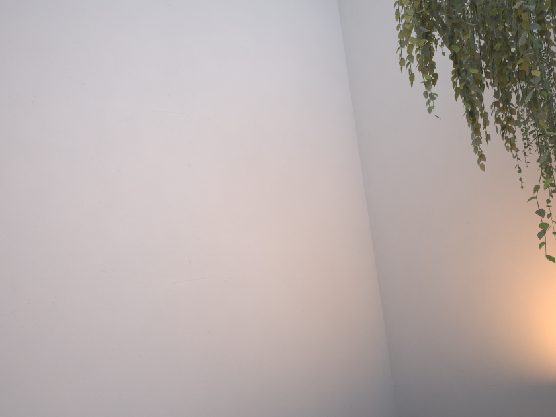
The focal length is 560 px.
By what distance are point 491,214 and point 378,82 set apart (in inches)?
49.8

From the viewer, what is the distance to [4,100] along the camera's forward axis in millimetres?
2710

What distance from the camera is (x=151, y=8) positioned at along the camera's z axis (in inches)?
126

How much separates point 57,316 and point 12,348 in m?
0.20

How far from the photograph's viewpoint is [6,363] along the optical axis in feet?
8.16

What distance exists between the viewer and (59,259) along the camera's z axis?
268cm

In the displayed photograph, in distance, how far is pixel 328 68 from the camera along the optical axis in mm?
3891

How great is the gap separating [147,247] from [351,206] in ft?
4.58

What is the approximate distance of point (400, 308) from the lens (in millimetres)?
3588

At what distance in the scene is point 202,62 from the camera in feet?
10.9

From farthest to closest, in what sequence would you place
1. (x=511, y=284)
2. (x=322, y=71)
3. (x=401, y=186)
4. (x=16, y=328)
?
1. (x=322, y=71)
2. (x=401, y=186)
3. (x=511, y=284)
4. (x=16, y=328)

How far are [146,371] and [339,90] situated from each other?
7.16ft

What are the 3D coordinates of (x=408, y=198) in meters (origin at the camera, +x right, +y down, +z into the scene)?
(0.83, -0.07, 3.54)

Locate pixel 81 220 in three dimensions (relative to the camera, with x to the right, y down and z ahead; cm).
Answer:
(-84, 6, 277)

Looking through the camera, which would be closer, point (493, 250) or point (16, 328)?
point (16, 328)

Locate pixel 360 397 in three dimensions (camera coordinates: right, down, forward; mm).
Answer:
(529, 1197, 3456)

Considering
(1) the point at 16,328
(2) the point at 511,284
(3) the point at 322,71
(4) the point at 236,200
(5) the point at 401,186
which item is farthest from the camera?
(3) the point at 322,71

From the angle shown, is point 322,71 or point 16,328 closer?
point 16,328

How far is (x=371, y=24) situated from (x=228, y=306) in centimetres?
209

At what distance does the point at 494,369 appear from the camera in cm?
300

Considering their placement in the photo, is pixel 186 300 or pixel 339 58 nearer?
pixel 186 300

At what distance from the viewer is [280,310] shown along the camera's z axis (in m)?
3.26

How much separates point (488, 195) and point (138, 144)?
6.11ft
